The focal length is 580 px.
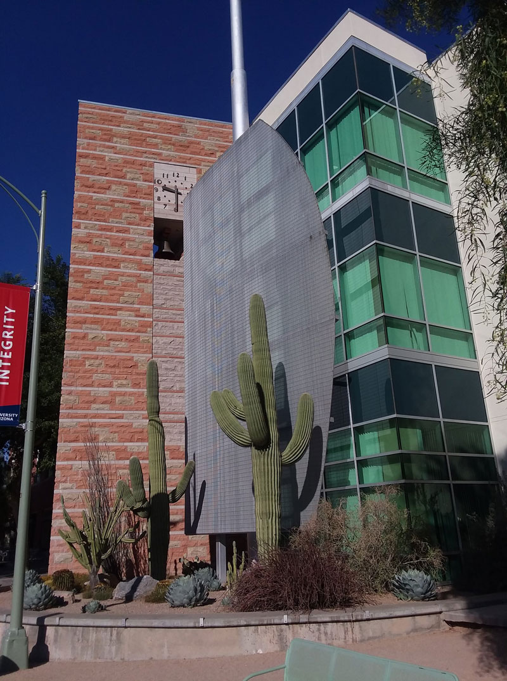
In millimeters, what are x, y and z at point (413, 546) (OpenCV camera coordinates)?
(2982, 3844, 10859)

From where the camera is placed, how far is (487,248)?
14.7 m

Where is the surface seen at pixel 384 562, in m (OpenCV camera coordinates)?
(2.29, 3.88, 10.19)

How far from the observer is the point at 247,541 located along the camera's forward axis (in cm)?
1544

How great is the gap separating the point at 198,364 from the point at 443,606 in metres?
9.90

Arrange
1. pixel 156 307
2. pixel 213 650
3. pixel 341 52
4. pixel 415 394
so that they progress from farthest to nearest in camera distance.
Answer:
1. pixel 156 307
2. pixel 341 52
3. pixel 415 394
4. pixel 213 650

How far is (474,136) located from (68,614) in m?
9.46

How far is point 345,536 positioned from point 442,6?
8510 millimetres

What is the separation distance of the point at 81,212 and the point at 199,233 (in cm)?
429

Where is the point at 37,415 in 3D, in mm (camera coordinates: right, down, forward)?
(-8839, 3041, 23797)

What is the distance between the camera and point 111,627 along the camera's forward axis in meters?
8.69

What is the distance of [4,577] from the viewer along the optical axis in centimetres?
2111

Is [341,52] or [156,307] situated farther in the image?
[156,307]

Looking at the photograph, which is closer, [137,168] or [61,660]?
[61,660]

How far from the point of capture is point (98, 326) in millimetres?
18188

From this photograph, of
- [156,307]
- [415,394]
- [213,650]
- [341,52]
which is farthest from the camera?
[156,307]

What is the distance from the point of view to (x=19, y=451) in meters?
27.6

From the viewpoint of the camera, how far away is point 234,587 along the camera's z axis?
996cm

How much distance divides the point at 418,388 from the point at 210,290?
22.5 ft

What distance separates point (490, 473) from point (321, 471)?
4.26 metres

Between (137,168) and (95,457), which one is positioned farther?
(137,168)

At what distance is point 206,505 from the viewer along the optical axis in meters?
15.3

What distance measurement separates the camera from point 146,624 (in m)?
8.55
